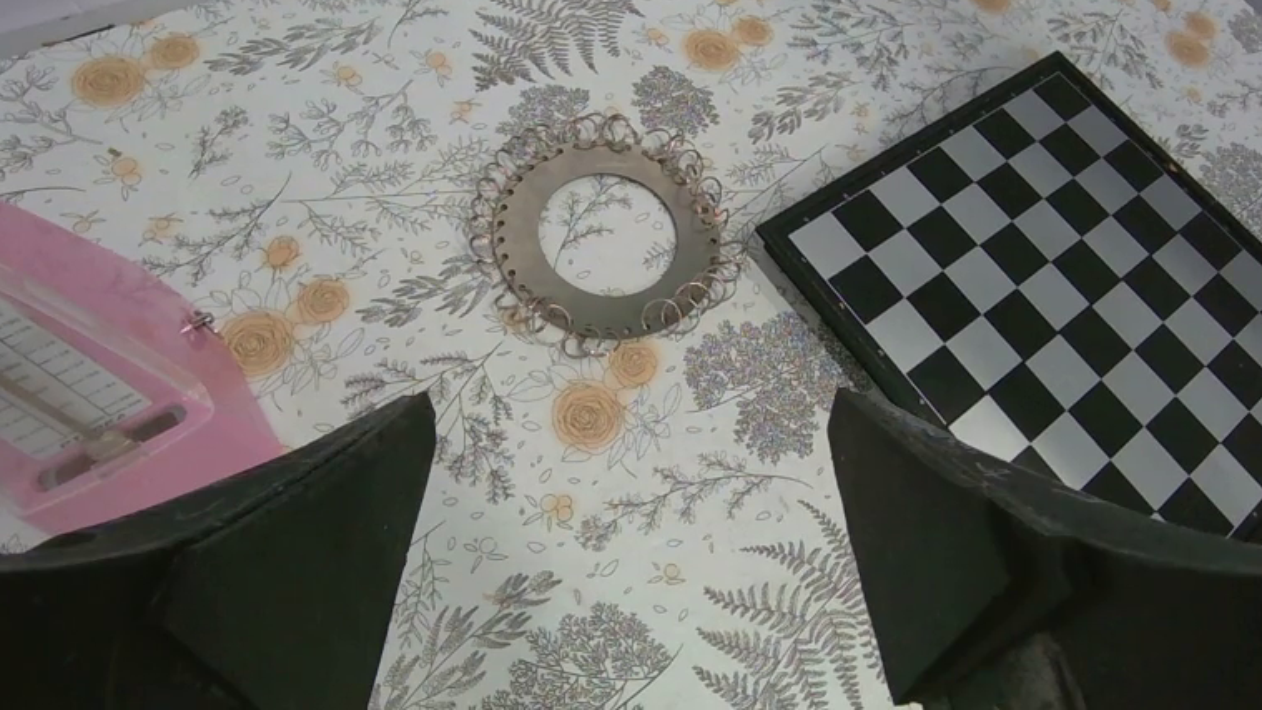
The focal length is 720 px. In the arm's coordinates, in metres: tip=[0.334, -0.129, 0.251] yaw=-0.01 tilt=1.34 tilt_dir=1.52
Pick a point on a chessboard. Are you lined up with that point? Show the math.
Chessboard: pixel (1078, 278)
Going straight down, the gripper lands at: (562, 562)
Offset right in the image ≈ 0.322 m
Offset up in the image ≈ 0.177 m
Image right, in the arm's axes = (cos(yaw), sin(yaw)) = (cos(-0.01), sin(-0.01)) = (1.000, -0.010)
Image up, in the arm's axes = (-sin(yaw), cos(yaw)) = (0.010, 1.000)
Move = offset right × image right + offset up × image up = 0.322 × (1.000, -0.010) + 0.177 × (0.010, 1.000) = (0.324, 0.174) m
Goal = tip + move = (0.334, -0.129) + (0.324, 0.174) = (0.658, 0.045) m
Distance to move = √(0.324² + 0.174²) = 0.368 m
Lined up (within 0.02 m)? 0.368 ≥ 0.02, so no
